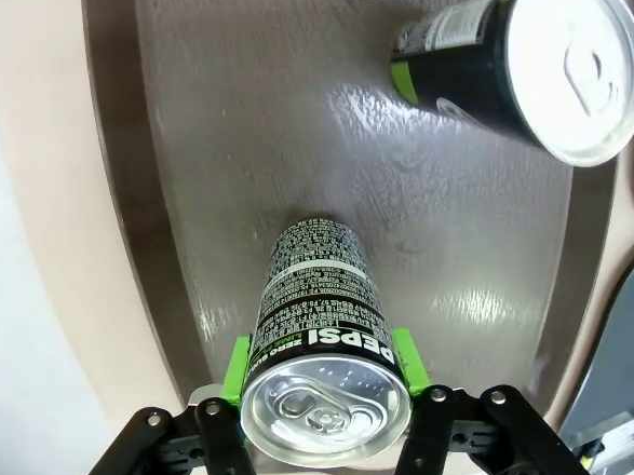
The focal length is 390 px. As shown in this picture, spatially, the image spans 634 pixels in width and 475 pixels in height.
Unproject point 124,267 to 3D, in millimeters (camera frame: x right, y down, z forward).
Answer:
(-118, 18, 220)

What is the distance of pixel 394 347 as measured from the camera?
12.0 centimetres

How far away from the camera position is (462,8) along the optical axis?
0.325 ft

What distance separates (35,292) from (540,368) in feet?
1.286

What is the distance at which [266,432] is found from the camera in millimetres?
109

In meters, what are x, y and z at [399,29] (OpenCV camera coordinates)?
(0.041, -0.103, 0.173)

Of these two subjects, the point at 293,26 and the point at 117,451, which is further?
the point at 293,26

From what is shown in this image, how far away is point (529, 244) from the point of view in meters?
0.229

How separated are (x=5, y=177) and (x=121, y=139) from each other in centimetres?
10.1

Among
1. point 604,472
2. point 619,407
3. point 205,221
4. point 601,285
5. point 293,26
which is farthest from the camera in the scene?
point 604,472

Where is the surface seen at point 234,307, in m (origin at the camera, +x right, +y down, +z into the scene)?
(-0.050, 0.043, 0.233)

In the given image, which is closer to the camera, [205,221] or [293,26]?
[293,26]

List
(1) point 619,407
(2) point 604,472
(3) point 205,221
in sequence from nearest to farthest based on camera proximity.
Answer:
1. (3) point 205,221
2. (1) point 619,407
3. (2) point 604,472

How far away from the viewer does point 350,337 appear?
108mm

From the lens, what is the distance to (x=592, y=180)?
20.3 centimetres

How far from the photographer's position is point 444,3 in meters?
0.167

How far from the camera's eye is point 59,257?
0.214m

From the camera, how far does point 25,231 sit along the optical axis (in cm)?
20.4

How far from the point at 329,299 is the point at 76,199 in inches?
6.63

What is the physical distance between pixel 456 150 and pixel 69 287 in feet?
0.837

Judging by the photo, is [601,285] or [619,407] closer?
[601,285]

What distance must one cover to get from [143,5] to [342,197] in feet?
0.480

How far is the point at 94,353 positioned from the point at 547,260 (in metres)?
0.330
